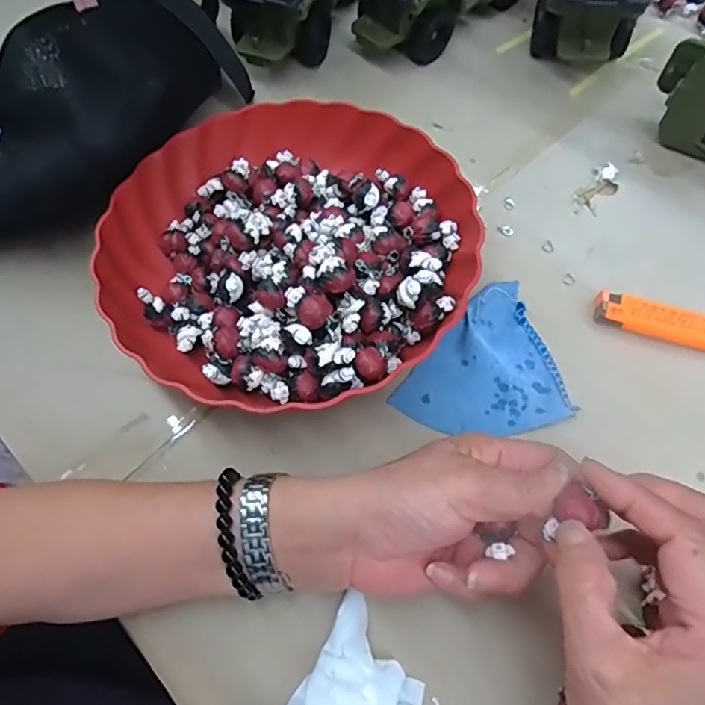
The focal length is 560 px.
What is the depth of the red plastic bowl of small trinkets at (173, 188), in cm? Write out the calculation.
Edge pixels: (91, 259), (482, 262)
Actual size ≈ 26.2 cm
Size in the image = √((482 - 91)² + (262 - 259)²) = 391 px
Distance from the camera = focal length · actual size / size in the image = 560 · 26.2 / 391 = 37.5 cm
